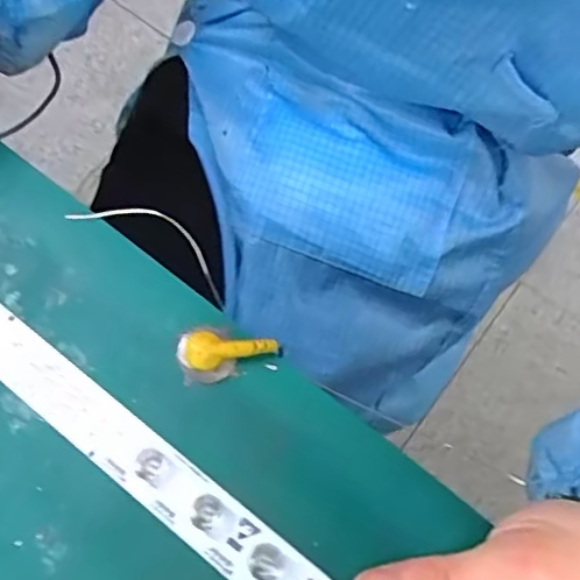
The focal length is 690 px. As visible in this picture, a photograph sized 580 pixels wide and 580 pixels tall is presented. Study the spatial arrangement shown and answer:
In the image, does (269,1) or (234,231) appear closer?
(269,1)

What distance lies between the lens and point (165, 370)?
29.4 cm

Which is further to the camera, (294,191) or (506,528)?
(294,191)

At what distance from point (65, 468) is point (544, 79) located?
269 millimetres

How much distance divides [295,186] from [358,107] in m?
0.064

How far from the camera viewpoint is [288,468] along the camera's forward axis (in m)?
0.285

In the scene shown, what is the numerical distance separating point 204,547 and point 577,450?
145 mm

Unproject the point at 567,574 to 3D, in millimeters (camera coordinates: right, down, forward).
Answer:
(83, 86, 213)

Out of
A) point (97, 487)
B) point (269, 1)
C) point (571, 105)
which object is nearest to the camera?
point (97, 487)

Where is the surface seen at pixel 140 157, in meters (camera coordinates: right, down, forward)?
(-0.113, -0.099, 0.516)

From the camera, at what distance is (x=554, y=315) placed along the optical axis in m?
1.081

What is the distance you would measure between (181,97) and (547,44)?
11.10 inches

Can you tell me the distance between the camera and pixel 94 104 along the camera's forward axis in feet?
3.712

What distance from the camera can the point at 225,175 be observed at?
0.442 metres

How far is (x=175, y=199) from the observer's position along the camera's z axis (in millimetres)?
526

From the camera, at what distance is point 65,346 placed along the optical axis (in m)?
0.295

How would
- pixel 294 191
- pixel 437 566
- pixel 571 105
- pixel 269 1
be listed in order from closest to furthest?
pixel 437 566
pixel 571 105
pixel 269 1
pixel 294 191

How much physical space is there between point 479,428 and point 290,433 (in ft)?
2.618

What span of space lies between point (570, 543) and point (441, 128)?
266 millimetres

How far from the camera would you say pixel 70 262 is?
30.6cm

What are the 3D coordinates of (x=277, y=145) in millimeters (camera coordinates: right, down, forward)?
(-8, -89, 428)

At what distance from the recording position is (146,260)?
31.4 cm

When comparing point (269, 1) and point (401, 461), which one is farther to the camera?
point (269, 1)
